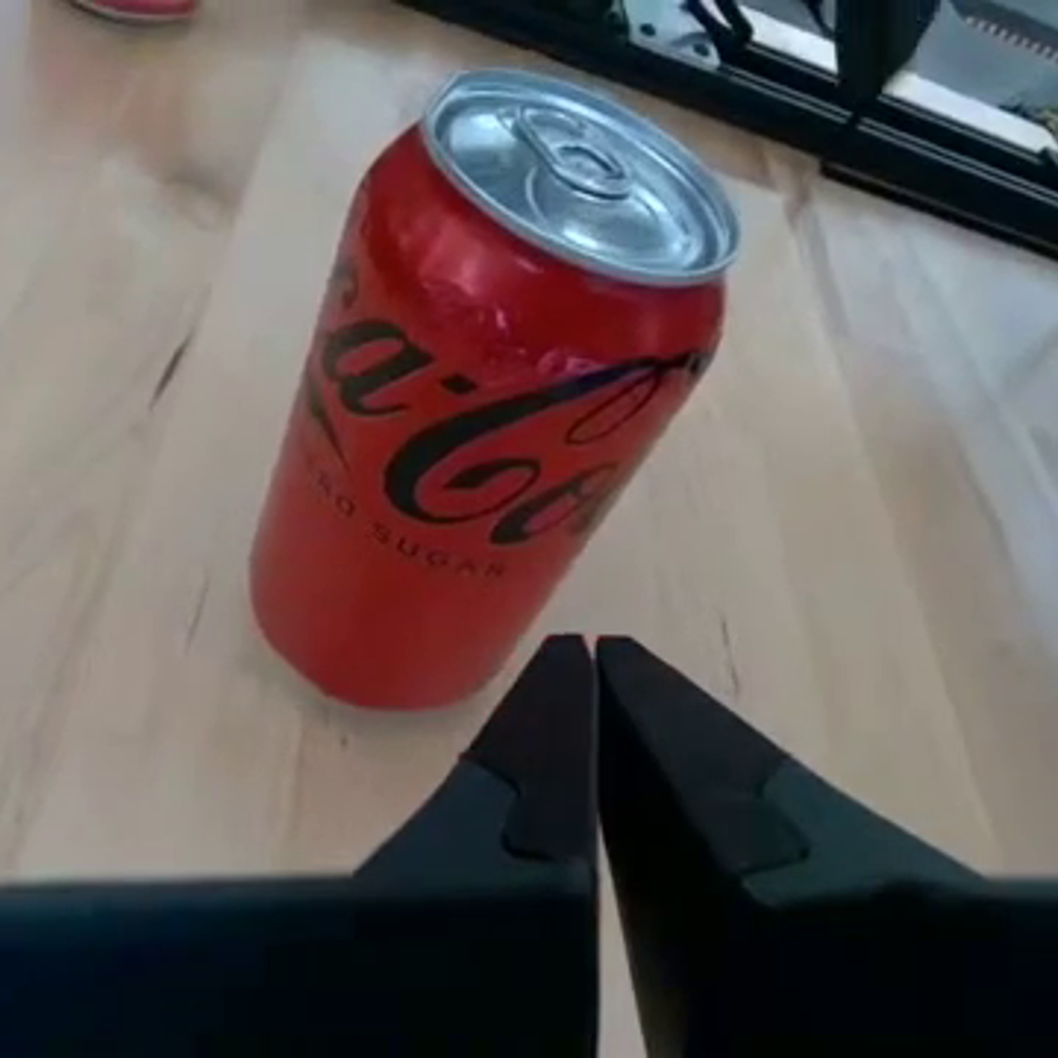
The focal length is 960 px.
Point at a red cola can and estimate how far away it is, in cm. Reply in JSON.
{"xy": [524, 298], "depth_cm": 12.6}
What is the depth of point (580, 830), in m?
0.065
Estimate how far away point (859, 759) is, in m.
0.256
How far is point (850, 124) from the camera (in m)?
0.490
